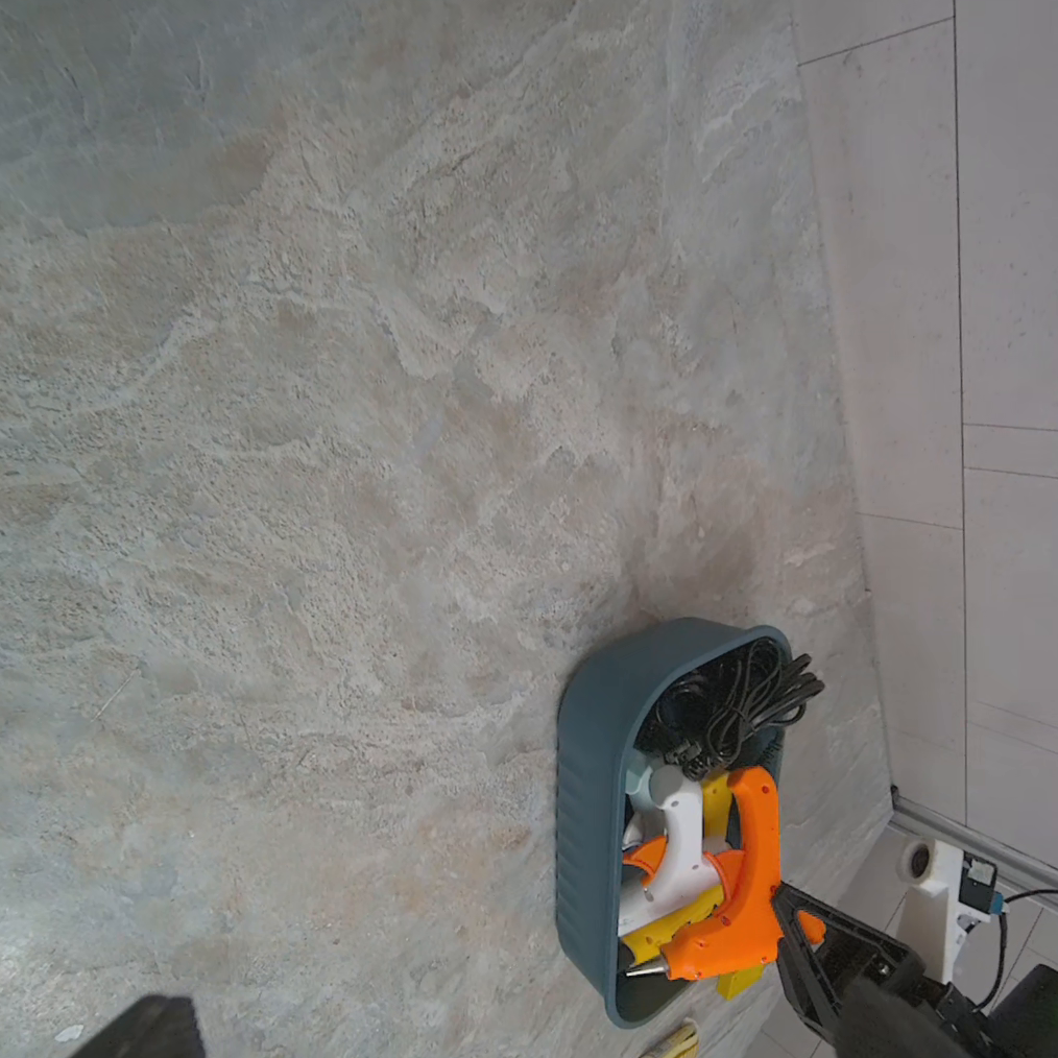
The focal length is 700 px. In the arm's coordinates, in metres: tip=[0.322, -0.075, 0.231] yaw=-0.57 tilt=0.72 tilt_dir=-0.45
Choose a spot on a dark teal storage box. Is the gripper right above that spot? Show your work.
Dark teal storage box: pixel (630, 669)
Spot straight below the gripper: (114, 592)
Error right in the picture ≈ 0.227 m
Error up in the picture ≈ -0.084 m
Picture right, in the arm's axes = (cos(yaw), sin(yaw)) = (cos(-0.57), sin(-0.57)) = (0.842, -0.540)
Picture up, in the arm's axes = (-sin(yaw), cos(yaw)) = (0.540, 0.842)
Move = error right × picture right + error up × picture up = 0.227 × (0.842, -0.540) + (-0.084) × (0.540, 0.842) = (0.146, -0.193) m
Goal = tip + move = (0.322, -0.075) + (0.146, -0.193) = (0.468, -0.268) m
Distance to move = √(0.146² + (-0.193)²) = 0.242 m
Lined up (within 0.02 m)? 0.242 ≥ 0.02, so no
